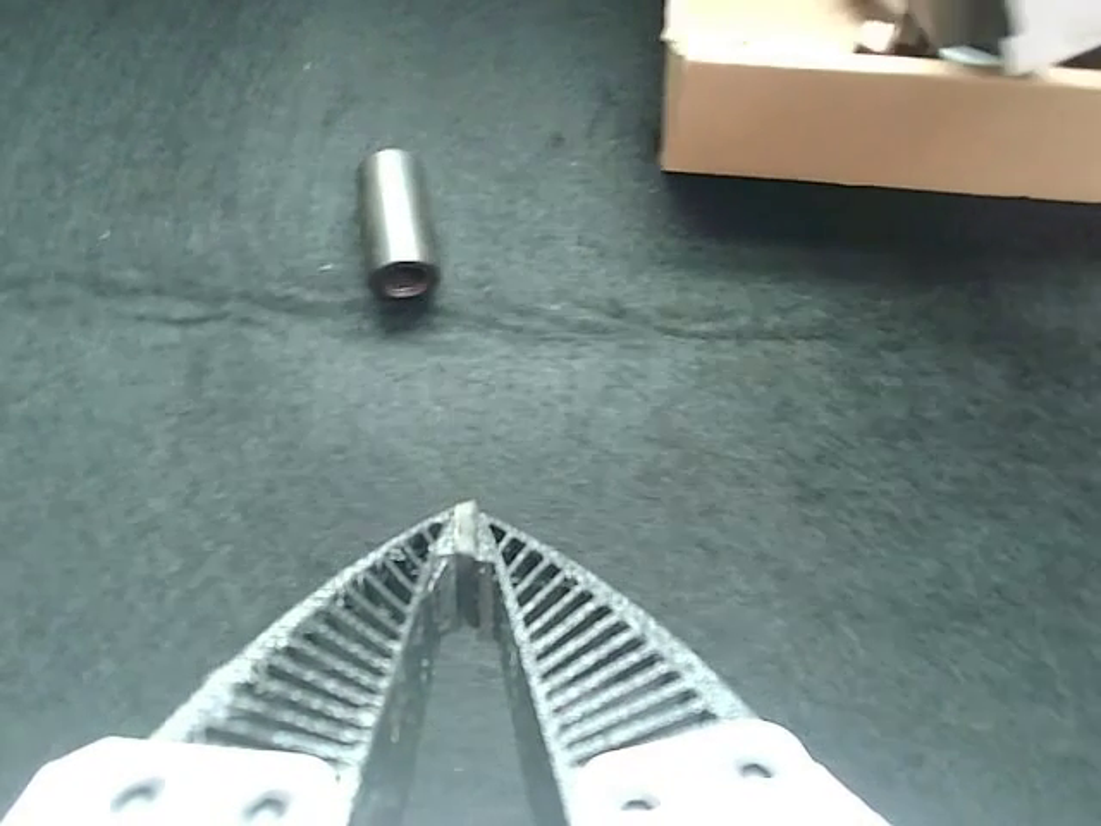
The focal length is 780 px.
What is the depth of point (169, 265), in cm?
19.2
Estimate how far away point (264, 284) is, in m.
0.190
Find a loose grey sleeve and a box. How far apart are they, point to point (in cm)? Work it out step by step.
Loose grey sleeve: pixel (399, 222), depth ≈ 18.1 cm
Box: pixel (859, 131), depth ≈ 18.4 cm
Gap across the image ≈ 11.0 cm
Depth gap = 18.4 - 18.1 = 0.3 cm
Straight-line distance = √(gap across the image² + depth gap²) = √(11.0² + 0.3²) = 11.0 cm
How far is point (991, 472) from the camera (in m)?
0.174
